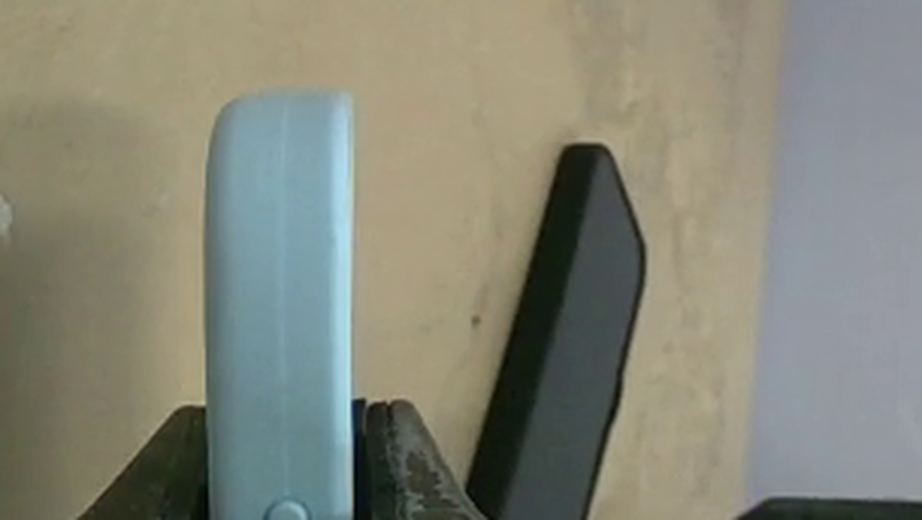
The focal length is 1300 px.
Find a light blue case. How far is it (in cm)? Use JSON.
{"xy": [282, 131], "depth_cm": 10.6}
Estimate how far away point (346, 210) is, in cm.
10.6
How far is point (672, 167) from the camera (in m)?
0.532
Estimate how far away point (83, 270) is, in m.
0.198
